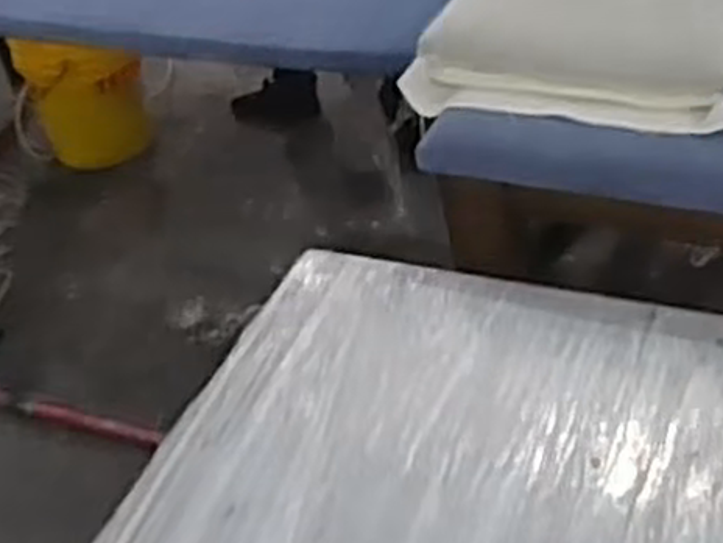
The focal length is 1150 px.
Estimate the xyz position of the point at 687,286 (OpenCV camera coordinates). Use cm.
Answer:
(64.6, 3.0, 225.9)

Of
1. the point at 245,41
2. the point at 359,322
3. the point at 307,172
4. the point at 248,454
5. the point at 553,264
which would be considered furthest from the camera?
the point at 307,172

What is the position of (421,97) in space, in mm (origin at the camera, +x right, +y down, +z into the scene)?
(81, -234, 1537)

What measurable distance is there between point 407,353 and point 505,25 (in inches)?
19.24

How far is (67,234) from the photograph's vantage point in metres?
2.755

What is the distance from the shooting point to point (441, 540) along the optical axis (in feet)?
3.724

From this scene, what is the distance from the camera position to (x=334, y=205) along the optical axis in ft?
9.203

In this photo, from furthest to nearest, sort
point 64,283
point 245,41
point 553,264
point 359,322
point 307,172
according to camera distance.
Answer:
1. point 307,172
2. point 64,283
3. point 553,264
4. point 245,41
5. point 359,322

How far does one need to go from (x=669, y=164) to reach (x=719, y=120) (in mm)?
82

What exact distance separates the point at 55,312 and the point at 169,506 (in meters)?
1.366

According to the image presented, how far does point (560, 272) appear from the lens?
233.9 cm

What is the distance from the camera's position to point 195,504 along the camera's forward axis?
1.216 metres

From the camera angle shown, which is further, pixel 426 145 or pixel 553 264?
pixel 553 264

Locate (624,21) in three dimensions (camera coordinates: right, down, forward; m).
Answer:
(0.351, -0.334, 1.509)

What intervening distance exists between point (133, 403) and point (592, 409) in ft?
4.471

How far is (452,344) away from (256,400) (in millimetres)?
235

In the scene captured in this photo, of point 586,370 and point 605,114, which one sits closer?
point 586,370

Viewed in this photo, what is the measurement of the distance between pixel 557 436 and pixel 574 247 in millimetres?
1125

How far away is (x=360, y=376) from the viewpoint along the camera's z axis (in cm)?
133.2

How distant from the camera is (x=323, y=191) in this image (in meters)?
2.874

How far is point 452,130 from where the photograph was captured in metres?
1.483

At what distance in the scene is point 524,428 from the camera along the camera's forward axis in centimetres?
124.1

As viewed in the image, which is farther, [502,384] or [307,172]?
[307,172]
